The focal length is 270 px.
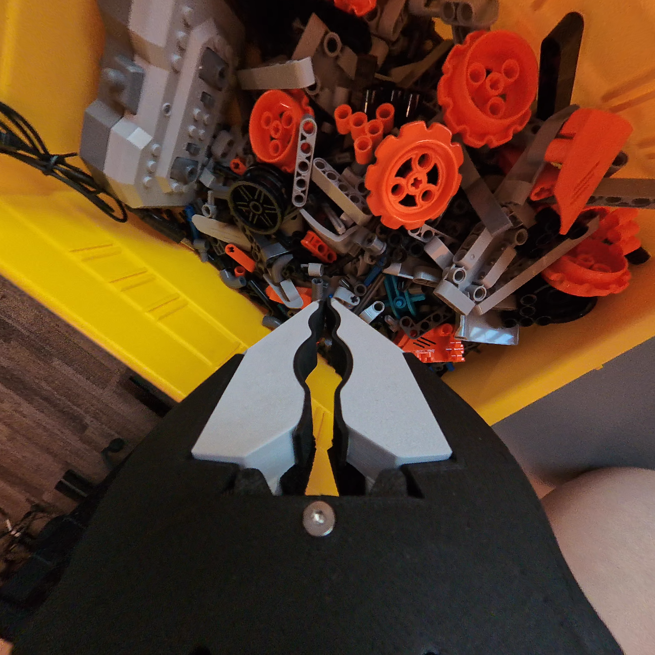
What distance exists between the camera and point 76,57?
11.9cm

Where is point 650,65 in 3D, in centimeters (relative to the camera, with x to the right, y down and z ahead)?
(9.9, -8.0, 8.4)

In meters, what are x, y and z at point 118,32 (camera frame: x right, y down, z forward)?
(-0.082, -0.115, 0.107)

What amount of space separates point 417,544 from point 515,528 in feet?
0.069

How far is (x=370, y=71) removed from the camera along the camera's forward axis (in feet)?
0.373

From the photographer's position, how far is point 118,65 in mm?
110

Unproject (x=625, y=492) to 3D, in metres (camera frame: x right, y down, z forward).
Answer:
(0.209, 0.116, 0.193)

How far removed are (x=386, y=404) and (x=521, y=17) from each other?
14.5 centimetres

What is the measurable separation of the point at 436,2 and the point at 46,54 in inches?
6.30

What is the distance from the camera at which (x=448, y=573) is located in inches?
1.72

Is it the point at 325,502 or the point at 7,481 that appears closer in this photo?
the point at 325,502

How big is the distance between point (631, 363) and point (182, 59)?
0.313 metres

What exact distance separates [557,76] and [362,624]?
162 millimetres

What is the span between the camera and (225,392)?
0.267ft

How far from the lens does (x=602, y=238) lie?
13.8 cm

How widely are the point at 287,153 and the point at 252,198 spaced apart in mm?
28

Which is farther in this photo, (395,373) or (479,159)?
(479,159)

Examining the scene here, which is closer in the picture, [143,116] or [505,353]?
[143,116]

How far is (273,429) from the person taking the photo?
0.231ft

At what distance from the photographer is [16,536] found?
2.080 meters

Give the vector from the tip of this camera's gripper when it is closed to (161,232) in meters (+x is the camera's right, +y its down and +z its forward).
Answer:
(-0.104, -0.046, 0.020)

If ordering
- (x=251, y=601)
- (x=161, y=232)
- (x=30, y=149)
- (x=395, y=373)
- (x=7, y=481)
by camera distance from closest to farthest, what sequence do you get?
(x=251, y=601) < (x=395, y=373) < (x=30, y=149) < (x=161, y=232) < (x=7, y=481)

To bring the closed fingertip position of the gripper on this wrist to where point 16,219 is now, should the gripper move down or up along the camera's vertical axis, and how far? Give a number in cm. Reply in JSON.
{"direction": "up", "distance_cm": 3.8}

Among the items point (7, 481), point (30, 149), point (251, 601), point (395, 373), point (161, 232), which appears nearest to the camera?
point (251, 601)

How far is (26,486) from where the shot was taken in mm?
1895

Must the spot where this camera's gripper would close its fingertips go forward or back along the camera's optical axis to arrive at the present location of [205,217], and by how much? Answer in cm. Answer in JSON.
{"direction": "forward", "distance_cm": 2.2}

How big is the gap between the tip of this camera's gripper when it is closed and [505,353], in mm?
122
